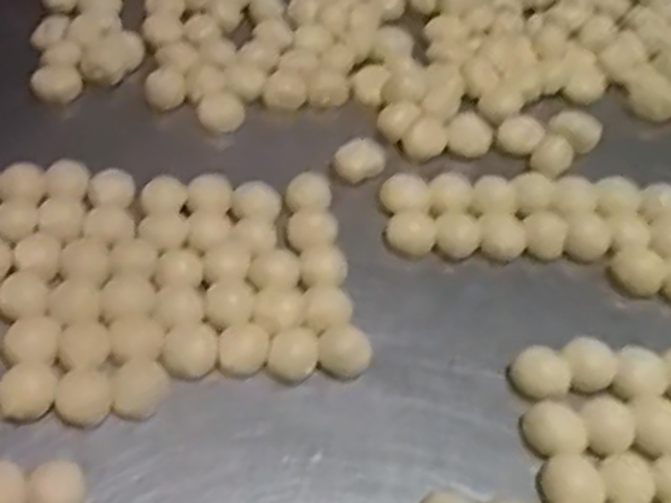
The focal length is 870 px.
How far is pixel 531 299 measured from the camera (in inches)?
31.72

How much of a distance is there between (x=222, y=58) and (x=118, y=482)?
47.2 cm

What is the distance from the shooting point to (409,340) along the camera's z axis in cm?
74.8

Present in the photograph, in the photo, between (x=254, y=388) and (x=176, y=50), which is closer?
(x=254, y=388)

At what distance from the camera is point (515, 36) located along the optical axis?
3.260 feet

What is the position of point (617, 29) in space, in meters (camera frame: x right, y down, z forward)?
(0.307, -0.246, 1.006)

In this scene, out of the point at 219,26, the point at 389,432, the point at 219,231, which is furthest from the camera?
the point at 219,26

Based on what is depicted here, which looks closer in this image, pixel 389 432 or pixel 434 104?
pixel 389 432

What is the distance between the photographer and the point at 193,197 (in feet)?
2.593

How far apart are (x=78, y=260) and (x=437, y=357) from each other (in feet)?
1.031

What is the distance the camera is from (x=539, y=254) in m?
0.828

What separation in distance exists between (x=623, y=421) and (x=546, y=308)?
0.124 m

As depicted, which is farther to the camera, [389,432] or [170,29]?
[170,29]

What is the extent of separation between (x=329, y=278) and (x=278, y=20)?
13.57 inches

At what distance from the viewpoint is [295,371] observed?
27.95 inches

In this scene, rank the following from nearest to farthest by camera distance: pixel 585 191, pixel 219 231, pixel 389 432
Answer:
pixel 389 432
pixel 219 231
pixel 585 191

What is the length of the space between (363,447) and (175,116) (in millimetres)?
395

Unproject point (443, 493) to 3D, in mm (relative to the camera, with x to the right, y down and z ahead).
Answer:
(77, 178, 656)

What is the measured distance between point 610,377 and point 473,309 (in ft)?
0.397

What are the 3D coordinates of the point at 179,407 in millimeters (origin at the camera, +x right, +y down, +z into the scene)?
(-123, 123, 675)

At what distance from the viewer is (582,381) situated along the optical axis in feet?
2.413

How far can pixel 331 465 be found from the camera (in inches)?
26.26

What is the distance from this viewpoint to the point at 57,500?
1.971ft
